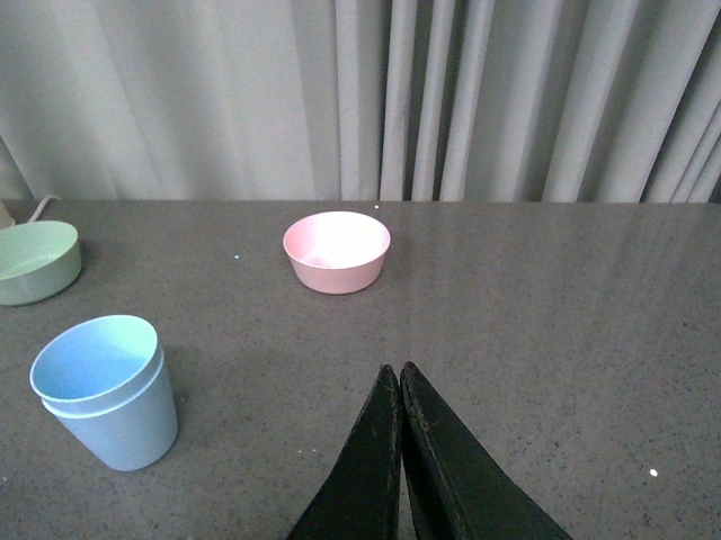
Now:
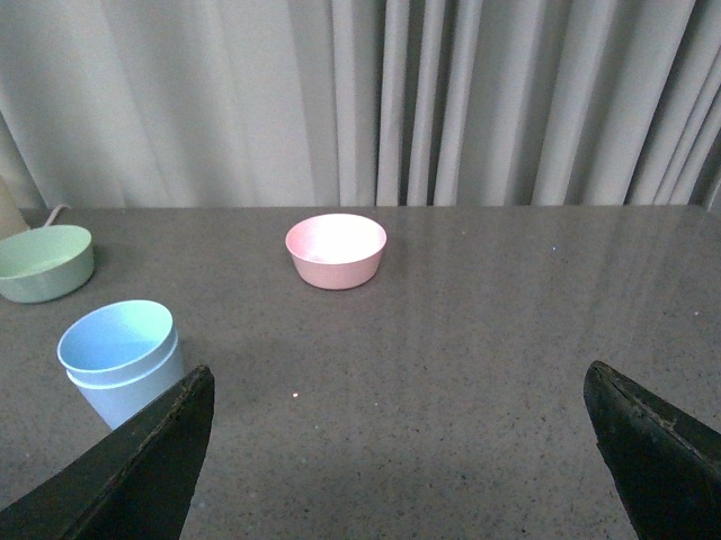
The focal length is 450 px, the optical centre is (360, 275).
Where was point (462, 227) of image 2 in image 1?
[470, 226]
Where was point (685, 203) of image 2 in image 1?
[705, 201]
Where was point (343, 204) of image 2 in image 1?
[344, 197]
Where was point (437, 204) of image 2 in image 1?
[444, 198]
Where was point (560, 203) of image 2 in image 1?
[573, 198]
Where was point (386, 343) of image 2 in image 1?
[389, 356]
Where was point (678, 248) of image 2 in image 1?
[698, 251]
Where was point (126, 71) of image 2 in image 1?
[114, 55]
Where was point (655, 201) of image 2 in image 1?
[673, 198]
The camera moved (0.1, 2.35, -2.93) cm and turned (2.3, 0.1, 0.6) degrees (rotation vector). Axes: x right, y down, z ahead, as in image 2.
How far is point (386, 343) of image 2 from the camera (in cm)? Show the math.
In image 1: (389, 356)
Lens distortion: small
Without the rotation = (389, 356) rotated by (-2.3, -0.1, -0.6) degrees = (389, 374)
Disparity in y = 374 − 343 = 31 px
Pixels from centre = 374 − 275 = 99 px
Depth = (focal length × move down − pixels from centre × move ahead) ÷ disparity = (450 × 2.35 − 99 × (-2.93)) ÷ 31 = (1057.5 − (-290.07)) ÷ 31 = 1347.57 ÷ 31 = 43.5 cm
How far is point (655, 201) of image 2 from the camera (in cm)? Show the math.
In image 1: (673, 198)
Lens distortion: small
Without the rotation = (673, 198) rotated by (-2.3, -0.1, -0.6) degrees = (669, 213)
Disparity in x = 669 − 655 = 14 px
Pixels from centre = 669 − 360 = 309 px
Depth = (focal length × move right − pixels from centre × move ahead) ÷ disparity = (450 × 0.1 − 309 × (-2.93)) ÷ 14 = (45 − (-905.37)) ÷ 14 = 950.37 ÷ 14 = 67.9 cm
